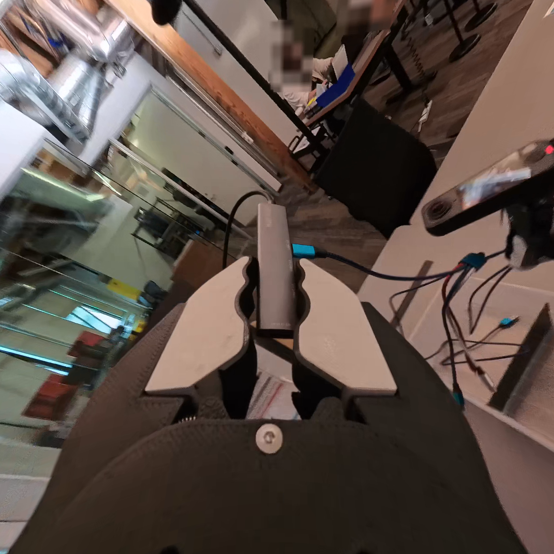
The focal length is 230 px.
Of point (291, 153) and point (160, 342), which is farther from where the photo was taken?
point (291, 153)

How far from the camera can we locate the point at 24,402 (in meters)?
3.316

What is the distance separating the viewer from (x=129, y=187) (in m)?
4.304

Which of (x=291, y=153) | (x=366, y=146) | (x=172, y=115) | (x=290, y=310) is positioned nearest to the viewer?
(x=290, y=310)

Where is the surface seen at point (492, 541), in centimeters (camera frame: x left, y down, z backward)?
(-3.7, 4.5, -4.0)

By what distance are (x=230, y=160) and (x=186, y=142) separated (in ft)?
2.405

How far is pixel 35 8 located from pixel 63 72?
0.426 m

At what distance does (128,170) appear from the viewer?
3.871 meters

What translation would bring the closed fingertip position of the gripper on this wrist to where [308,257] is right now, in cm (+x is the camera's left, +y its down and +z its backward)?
(-2.0, -0.3, -0.4)

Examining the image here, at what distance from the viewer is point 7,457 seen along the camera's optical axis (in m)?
2.305

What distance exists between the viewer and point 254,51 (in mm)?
4215

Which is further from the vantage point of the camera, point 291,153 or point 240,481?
point 291,153

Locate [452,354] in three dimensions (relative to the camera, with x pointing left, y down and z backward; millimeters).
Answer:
(-356, 158, -471)

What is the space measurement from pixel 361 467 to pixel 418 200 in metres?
1.157

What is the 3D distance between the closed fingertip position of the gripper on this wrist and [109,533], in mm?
121

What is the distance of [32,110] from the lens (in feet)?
7.272

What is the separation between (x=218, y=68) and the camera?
13.271 feet

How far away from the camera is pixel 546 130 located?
62.4cm

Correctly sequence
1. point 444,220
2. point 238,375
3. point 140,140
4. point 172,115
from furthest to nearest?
point 140,140 → point 172,115 → point 444,220 → point 238,375

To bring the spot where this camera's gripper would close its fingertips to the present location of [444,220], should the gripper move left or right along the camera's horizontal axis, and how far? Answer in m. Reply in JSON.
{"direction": "right", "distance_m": 0.186}

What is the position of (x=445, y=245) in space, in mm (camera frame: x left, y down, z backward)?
(-468, -89, -646)

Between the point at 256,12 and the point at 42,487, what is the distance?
720.3 centimetres

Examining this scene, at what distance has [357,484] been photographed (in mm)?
44

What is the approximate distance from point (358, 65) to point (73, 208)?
5427 mm

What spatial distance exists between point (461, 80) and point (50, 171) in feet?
18.166

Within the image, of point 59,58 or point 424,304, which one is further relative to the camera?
point 59,58

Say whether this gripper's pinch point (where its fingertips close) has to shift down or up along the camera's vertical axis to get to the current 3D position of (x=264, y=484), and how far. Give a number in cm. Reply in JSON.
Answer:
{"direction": "down", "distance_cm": 4.8}
